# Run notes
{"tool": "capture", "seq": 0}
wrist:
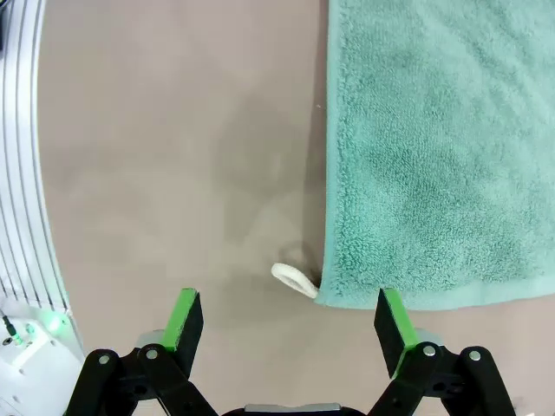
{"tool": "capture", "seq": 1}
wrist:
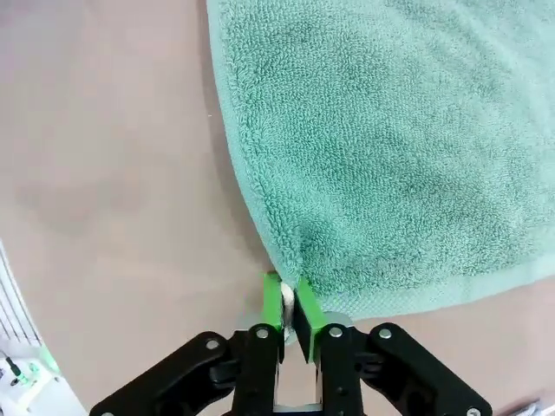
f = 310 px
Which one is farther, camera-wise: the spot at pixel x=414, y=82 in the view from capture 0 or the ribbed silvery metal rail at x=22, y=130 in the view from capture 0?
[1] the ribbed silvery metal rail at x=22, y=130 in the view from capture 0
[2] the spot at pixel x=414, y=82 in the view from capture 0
[1] the ribbed silvery metal rail at x=22, y=130 in the view from capture 0

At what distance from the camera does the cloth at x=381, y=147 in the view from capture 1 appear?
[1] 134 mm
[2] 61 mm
[1] 134 mm

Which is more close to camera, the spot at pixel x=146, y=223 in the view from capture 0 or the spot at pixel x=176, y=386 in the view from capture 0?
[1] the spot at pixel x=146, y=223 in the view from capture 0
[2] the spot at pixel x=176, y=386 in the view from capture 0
[2] the spot at pixel x=176, y=386 in the view from capture 0

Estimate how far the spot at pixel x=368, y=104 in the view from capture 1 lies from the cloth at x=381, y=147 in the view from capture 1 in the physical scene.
20 mm

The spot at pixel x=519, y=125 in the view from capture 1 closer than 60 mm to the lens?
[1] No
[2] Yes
[1] No

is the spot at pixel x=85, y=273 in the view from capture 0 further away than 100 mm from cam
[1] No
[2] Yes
[2] Yes

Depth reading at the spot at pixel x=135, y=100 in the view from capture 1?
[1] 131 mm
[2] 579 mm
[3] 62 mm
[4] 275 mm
[1] 131 mm

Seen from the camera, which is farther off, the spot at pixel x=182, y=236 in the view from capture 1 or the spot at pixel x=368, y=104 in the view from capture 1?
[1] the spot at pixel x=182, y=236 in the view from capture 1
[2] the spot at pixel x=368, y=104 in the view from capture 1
[1] the spot at pixel x=182, y=236 in the view from capture 1

